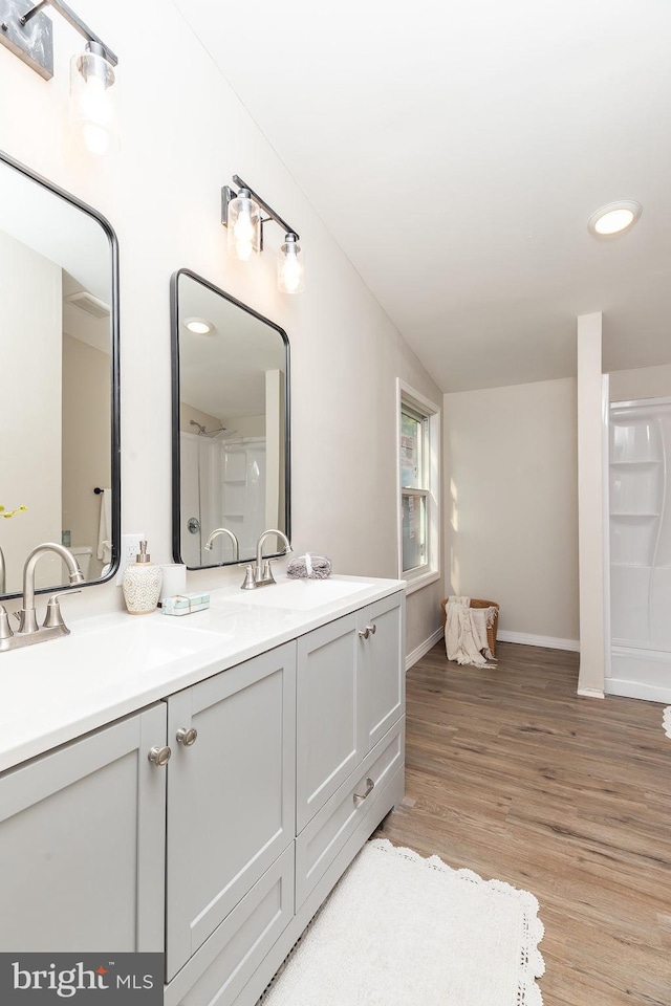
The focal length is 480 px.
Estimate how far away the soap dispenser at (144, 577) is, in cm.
122.2
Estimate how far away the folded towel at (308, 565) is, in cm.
190.9
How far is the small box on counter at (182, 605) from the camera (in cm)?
125.3
